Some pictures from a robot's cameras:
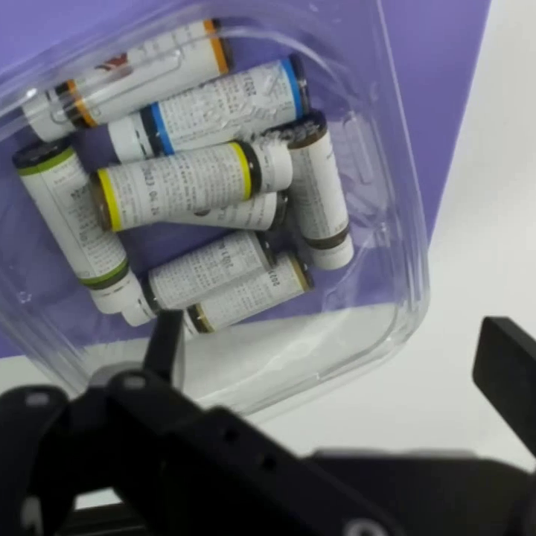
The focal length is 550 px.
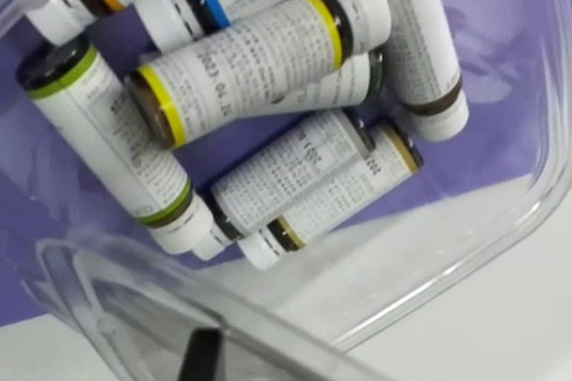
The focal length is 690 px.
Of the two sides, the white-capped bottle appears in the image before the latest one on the left.
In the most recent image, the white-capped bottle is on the left.
